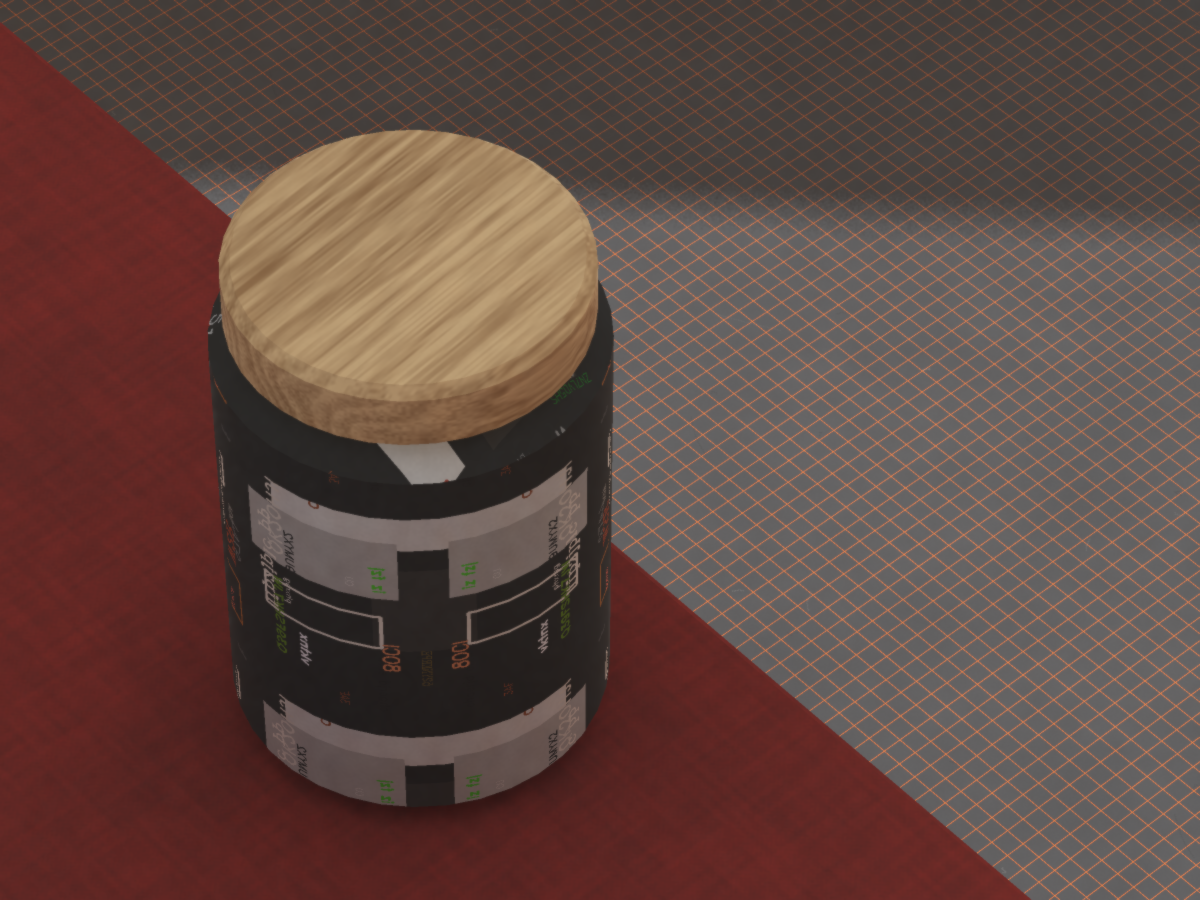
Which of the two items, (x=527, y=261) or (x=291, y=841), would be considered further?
(x=291, y=841)

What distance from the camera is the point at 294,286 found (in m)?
0.834

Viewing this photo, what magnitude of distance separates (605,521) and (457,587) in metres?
0.039

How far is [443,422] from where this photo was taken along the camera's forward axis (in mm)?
824

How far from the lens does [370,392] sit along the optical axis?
32.25 inches

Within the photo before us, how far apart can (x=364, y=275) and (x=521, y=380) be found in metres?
0.035

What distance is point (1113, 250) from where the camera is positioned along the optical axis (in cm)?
201.9

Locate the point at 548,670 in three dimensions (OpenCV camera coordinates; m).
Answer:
(-0.009, 0.040, 0.883)

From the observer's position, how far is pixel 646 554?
1904mm

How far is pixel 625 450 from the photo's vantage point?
1.942 m

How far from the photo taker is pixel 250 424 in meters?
0.839

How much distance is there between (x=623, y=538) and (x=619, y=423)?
0.062 m

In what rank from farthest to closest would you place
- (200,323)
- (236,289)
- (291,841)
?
(200,323) → (291,841) → (236,289)

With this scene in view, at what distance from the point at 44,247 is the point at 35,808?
14.8cm

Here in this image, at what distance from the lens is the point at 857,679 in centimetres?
186.2

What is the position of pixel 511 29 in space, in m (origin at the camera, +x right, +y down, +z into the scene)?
(-0.039, -0.184, 2.108)

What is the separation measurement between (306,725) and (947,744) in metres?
0.972

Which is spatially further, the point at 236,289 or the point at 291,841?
the point at 291,841

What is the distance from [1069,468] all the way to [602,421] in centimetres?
109.8

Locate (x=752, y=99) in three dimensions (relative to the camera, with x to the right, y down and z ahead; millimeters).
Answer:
(66, -151, 2079)

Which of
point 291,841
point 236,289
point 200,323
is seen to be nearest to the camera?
point 236,289

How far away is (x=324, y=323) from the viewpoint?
2.717 feet
